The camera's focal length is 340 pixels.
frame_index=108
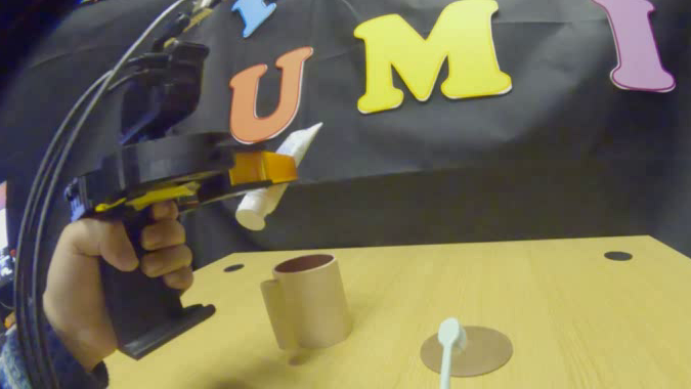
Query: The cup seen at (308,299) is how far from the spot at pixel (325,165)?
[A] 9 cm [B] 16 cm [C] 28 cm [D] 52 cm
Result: D
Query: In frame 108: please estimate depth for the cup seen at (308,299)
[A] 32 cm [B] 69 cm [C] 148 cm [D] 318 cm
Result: A
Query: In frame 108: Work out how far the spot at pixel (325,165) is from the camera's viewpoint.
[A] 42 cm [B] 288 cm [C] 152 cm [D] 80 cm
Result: D
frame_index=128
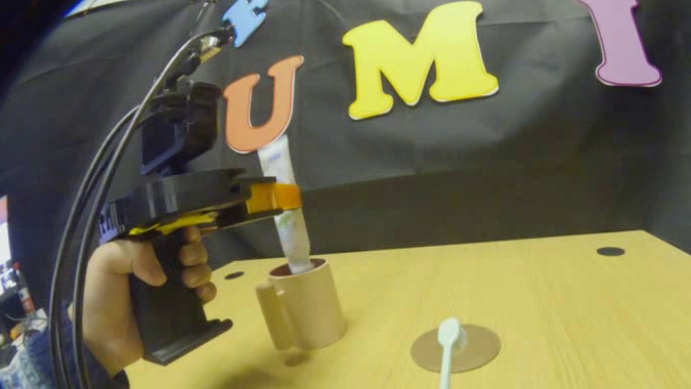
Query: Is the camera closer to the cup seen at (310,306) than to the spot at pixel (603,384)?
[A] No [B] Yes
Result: A
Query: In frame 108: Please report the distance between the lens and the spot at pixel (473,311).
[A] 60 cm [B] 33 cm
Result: B
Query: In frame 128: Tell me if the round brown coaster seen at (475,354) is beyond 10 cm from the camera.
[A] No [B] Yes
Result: B
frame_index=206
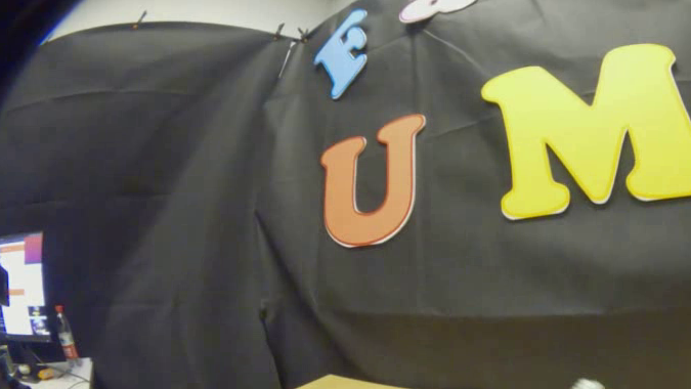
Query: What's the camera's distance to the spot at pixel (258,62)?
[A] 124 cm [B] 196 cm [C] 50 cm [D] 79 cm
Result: A
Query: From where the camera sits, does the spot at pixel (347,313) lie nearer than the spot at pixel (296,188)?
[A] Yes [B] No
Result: A
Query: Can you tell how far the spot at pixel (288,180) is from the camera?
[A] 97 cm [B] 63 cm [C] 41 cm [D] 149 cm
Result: A
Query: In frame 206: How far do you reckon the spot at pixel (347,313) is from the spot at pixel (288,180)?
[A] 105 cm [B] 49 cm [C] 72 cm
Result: B
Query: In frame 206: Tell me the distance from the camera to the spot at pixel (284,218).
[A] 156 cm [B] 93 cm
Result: B
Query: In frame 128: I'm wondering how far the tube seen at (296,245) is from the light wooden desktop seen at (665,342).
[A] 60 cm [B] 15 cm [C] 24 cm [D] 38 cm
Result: D
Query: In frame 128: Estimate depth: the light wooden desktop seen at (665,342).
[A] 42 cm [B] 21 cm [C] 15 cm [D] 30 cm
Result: C
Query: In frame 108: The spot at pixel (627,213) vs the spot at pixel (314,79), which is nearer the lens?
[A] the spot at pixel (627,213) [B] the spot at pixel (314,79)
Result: A
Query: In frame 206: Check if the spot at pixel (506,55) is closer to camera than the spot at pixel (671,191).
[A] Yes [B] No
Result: B
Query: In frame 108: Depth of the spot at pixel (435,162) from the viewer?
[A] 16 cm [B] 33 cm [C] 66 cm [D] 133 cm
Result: C
